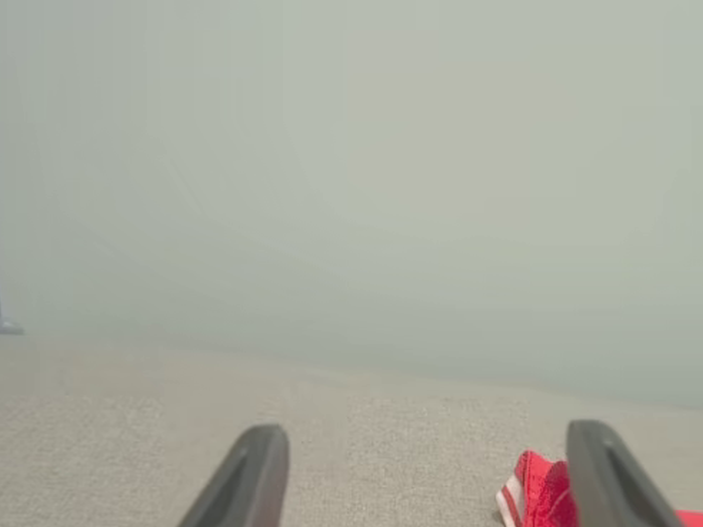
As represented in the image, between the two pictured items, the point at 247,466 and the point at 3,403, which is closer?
the point at 247,466

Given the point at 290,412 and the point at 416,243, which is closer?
the point at 290,412

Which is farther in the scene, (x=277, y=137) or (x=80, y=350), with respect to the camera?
(x=277, y=137)

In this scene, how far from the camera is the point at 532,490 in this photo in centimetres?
30.3

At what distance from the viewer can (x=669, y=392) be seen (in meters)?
0.760

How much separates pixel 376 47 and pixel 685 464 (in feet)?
1.533

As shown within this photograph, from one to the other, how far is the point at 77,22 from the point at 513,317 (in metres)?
0.498

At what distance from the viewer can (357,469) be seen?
0.359 m

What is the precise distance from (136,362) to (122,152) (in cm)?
31.9

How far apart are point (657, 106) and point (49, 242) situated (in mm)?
619

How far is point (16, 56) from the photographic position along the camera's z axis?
0.709 metres

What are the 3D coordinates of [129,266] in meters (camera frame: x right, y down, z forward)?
(-0.225, 0.006, 0.758)

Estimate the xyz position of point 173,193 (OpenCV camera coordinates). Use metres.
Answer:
(-0.172, -0.065, 0.734)

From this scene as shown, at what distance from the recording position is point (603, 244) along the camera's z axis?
724mm

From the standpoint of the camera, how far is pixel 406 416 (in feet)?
1.399

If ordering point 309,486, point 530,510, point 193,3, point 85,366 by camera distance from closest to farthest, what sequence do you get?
point 530,510 < point 309,486 < point 85,366 < point 193,3

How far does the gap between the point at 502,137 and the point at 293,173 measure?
8.14 inches

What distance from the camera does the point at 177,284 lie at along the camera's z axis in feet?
2.493

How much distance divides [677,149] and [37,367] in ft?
1.976

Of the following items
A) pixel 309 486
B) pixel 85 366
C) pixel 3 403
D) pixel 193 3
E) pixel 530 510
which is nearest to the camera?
pixel 530 510

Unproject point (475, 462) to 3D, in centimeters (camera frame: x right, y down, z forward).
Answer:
(6.9, 11.0, 37.5)

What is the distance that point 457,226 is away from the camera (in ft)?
2.385

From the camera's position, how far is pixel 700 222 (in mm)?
712
